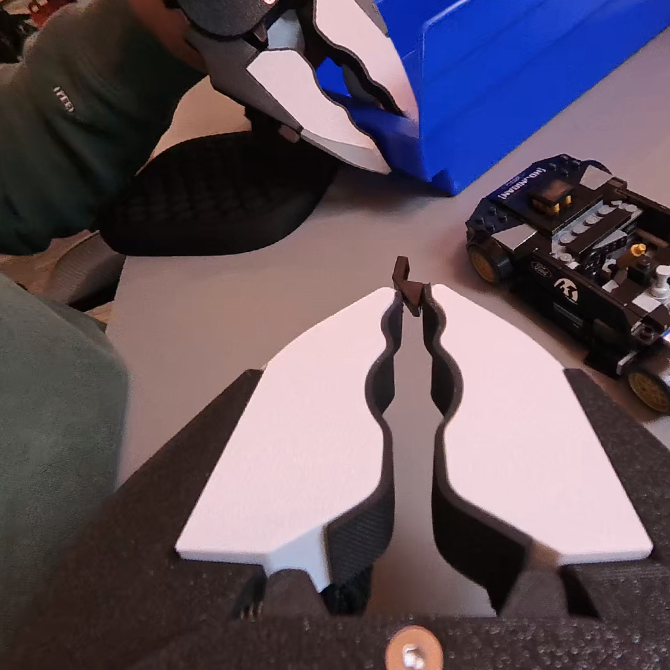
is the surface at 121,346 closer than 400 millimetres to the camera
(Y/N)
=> Y
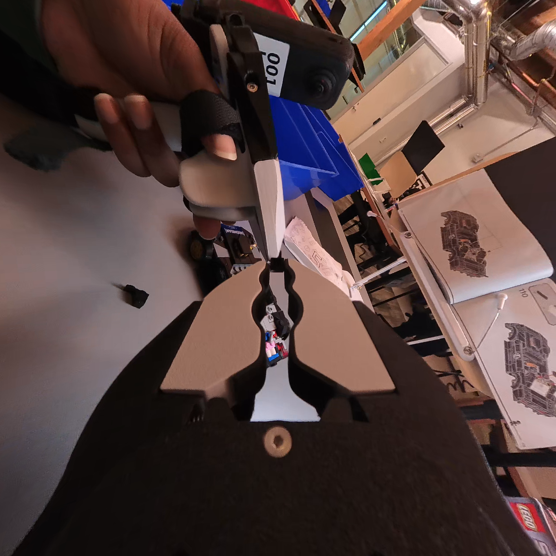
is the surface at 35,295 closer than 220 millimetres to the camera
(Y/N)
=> Y
